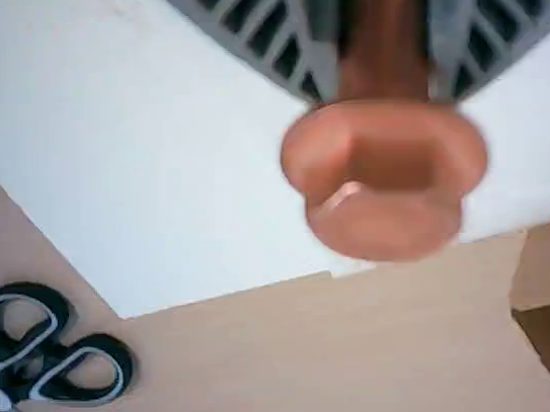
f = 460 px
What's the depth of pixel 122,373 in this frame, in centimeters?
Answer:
23.2 centimeters.
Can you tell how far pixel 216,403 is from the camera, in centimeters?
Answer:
25.3 centimeters.
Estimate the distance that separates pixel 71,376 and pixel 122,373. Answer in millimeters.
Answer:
26 millimeters.
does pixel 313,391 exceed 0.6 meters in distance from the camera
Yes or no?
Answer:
No.
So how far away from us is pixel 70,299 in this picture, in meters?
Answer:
0.250 meters.
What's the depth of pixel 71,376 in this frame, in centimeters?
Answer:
23.2 centimeters.
